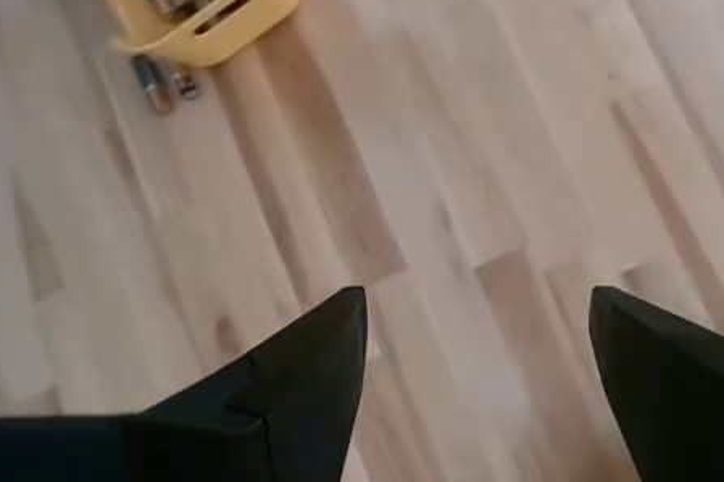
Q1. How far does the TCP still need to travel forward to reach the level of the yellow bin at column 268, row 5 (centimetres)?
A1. 31.0

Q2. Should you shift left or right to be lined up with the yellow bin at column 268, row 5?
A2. left

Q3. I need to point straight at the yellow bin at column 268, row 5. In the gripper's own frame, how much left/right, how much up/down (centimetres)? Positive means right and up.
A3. -13.3, 6.7

